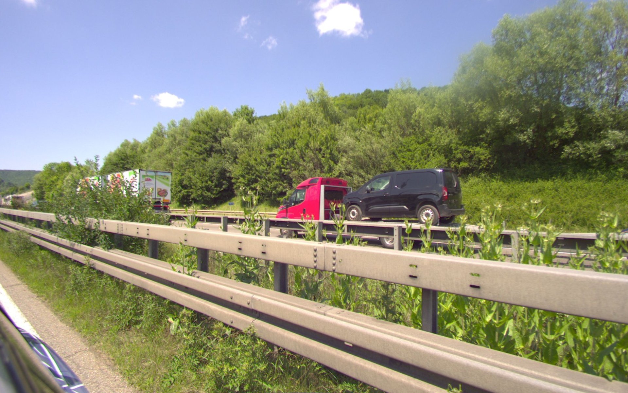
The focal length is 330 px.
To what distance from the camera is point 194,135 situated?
47431mm

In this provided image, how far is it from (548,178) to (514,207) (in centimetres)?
2329

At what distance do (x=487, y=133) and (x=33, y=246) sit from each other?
2390 cm

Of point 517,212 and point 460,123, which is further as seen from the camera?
point 460,123

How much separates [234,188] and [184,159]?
829 centimetres

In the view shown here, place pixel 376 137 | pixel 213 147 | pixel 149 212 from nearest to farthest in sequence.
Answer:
pixel 149 212 < pixel 376 137 < pixel 213 147

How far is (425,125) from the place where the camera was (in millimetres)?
28756

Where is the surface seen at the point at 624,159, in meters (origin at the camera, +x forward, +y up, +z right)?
(18.55, 2.00, 17.93)

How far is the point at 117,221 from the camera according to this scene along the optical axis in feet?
16.2

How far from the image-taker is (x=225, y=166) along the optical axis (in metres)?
42.6

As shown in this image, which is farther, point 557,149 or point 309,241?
point 557,149

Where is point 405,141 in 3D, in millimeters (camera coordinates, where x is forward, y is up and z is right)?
(28121, 4523, 8306)

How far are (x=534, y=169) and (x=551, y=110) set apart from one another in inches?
186

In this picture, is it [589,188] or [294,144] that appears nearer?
[589,188]

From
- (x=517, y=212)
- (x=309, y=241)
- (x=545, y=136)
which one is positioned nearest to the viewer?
(x=517, y=212)

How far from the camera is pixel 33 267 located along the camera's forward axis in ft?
21.9

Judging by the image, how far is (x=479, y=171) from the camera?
24.2 metres

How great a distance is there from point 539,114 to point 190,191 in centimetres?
3754

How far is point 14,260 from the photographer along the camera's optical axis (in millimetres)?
7393

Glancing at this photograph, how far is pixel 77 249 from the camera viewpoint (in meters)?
5.64

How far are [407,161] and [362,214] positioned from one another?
53.5 feet

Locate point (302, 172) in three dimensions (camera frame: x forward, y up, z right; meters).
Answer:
(35.68, 2.40, -0.75)

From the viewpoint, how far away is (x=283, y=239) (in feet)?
45.4
